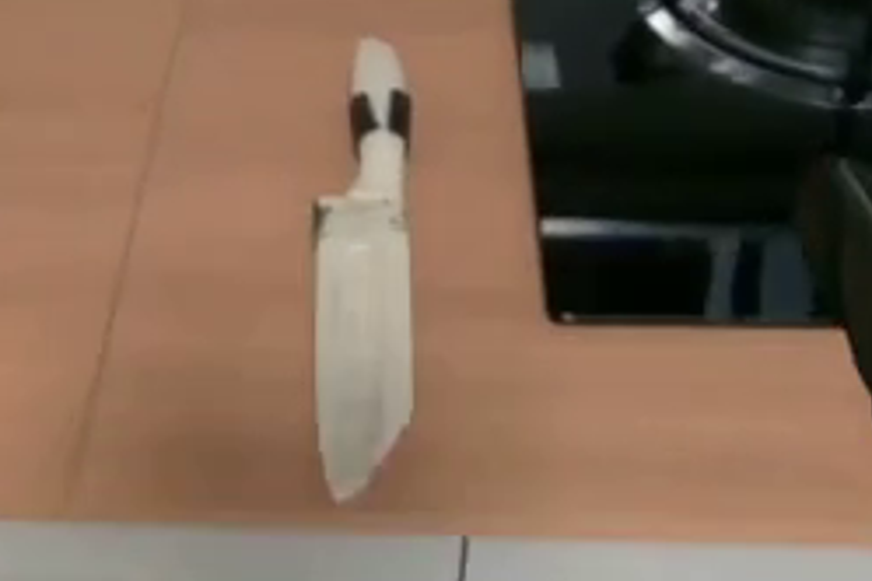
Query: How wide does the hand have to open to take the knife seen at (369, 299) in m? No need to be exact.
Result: 0.04 m
